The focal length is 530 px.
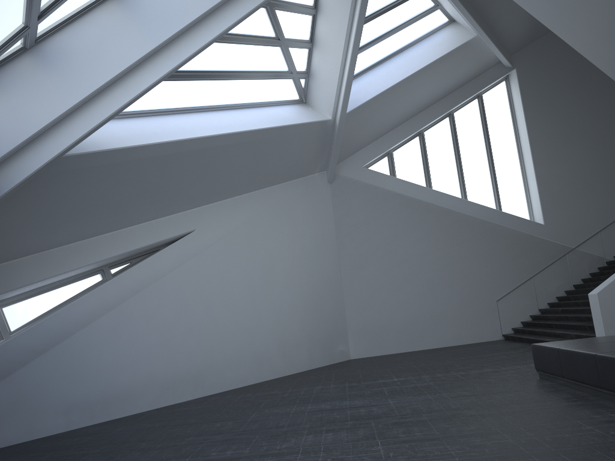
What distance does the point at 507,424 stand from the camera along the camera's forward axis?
6.00 metres

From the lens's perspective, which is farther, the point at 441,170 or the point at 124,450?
the point at 441,170

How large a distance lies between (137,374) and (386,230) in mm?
9686

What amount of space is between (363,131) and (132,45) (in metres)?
9.72

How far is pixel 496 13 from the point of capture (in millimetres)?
17087

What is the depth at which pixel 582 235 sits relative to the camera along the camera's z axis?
62.0 feet

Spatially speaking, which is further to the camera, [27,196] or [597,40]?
[597,40]

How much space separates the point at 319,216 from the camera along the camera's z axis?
53.6 feet

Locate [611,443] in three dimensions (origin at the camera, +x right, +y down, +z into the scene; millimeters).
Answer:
(2765, 1939, 4850)

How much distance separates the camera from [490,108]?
64.8ft

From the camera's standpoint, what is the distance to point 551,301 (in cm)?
1817

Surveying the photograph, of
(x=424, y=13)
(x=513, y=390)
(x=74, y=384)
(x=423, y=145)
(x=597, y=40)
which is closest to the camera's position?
(x=513, y=390)

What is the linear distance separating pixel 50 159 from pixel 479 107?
15.9 m

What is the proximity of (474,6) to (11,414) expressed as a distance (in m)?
15.7

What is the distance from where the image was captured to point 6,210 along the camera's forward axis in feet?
27.3

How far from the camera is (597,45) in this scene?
11680mm

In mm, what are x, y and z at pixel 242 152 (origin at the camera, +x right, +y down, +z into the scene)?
(-1539, -1854, 12695)

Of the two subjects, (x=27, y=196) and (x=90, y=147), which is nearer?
(x=27, y=196)

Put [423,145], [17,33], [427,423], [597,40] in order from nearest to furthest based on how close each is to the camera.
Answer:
[427,423]
[17,33]
[597,40]
[423,145]

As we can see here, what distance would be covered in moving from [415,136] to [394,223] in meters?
3.52

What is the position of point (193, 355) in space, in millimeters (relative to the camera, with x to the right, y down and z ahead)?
(-2423, 2652, 11278)

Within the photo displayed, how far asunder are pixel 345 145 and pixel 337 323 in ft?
18.3

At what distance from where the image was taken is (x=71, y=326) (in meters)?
9.23
